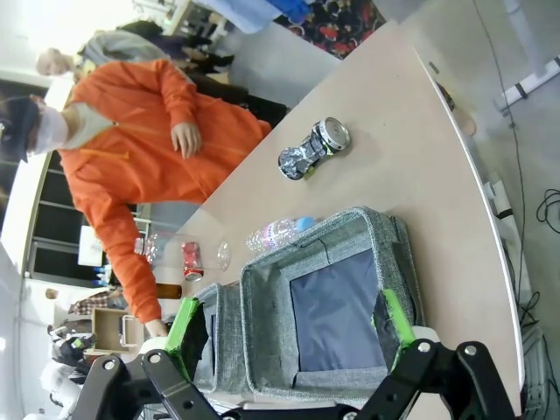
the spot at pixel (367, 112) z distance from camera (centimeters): 47.0
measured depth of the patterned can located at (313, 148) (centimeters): 50.3
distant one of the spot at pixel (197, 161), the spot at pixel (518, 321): spot at pixel (197, 161)
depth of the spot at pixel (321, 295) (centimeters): 48.4
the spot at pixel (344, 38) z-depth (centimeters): 82.4
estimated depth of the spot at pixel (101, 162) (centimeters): 81.3
